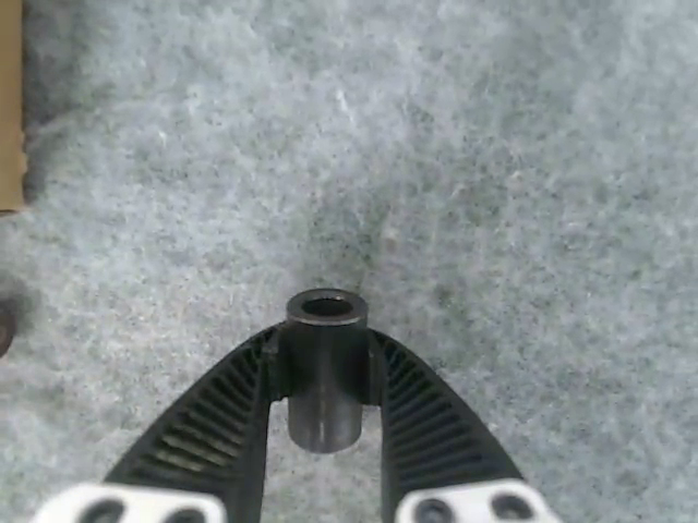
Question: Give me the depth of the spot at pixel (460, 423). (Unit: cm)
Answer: 9.5 cm.

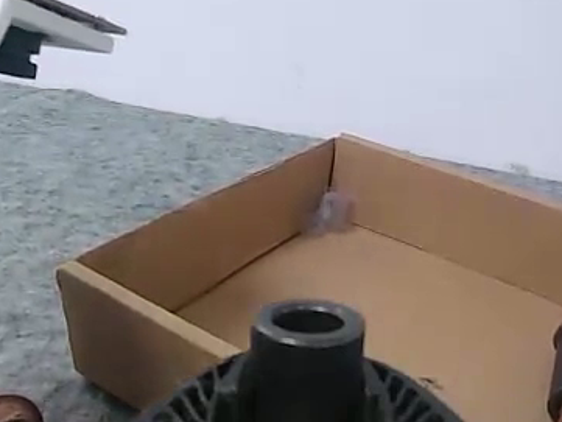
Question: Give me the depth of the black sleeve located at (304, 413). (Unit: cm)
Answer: 11.1 cm.

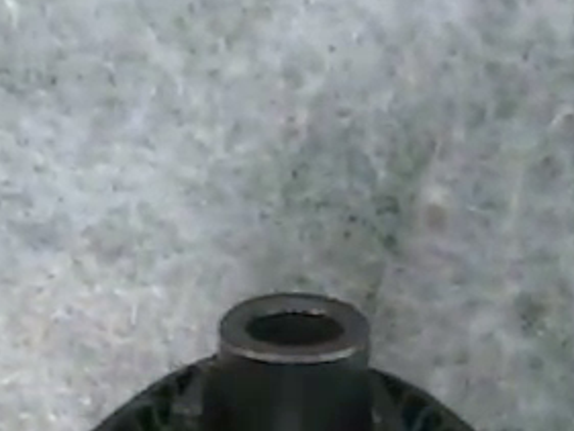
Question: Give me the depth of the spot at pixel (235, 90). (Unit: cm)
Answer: 13.7 cm.

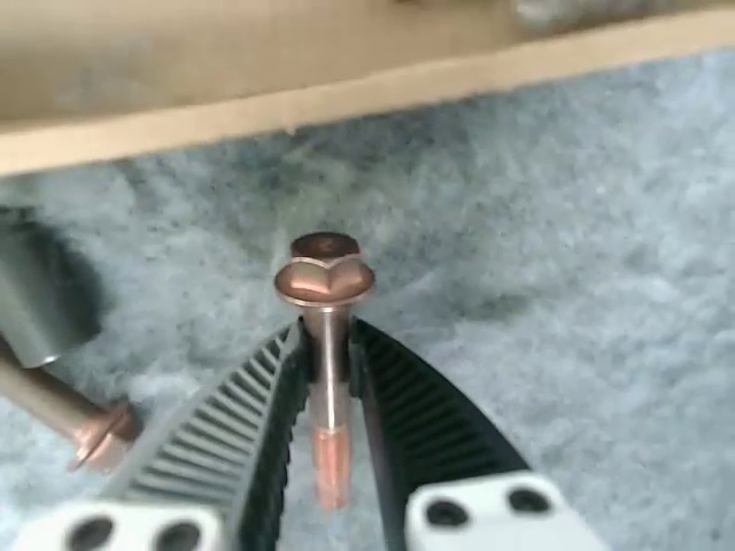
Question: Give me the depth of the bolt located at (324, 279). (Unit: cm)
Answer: 11.0 cm.

